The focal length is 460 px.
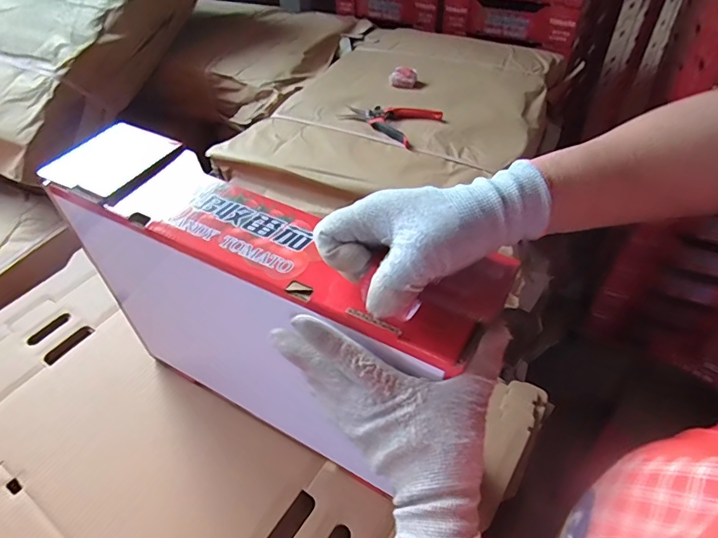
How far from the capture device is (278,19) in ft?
3.993

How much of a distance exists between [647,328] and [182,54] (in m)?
1.515

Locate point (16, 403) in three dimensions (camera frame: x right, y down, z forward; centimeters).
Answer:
(-44.1, 17.3, 59.3)

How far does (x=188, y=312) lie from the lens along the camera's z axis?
51.3 centimetres

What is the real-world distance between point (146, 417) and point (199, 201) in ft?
1.062

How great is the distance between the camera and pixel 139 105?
42.01 inches

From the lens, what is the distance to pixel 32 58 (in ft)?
3.017

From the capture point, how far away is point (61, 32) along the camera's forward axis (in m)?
0.929

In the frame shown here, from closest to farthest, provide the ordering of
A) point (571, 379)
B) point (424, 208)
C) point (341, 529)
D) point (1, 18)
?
point (424, 208)
point (341, 529)
point (1, 18)
point (571, 379)

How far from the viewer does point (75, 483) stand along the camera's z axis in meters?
0.518

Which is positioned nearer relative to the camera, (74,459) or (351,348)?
(351,348)

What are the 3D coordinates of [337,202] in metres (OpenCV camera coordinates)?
(-0.033, -0.105, 0.722)

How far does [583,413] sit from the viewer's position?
1595mm

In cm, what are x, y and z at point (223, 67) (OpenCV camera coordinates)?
(-30.5, -45.3, 103.8)

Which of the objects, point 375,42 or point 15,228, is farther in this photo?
point 375,42

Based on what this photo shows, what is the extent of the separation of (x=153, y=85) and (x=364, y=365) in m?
1.041

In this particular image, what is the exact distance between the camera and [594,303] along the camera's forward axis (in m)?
1.442

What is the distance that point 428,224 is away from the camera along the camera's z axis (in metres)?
0.252

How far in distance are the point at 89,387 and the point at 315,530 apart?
0.346 meters

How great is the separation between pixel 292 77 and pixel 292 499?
2.839 feet

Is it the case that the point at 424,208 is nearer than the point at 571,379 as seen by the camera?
Yes

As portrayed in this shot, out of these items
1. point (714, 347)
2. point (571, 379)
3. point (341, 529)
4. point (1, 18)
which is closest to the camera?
point (341, 529)

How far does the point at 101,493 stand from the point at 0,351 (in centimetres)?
29.0
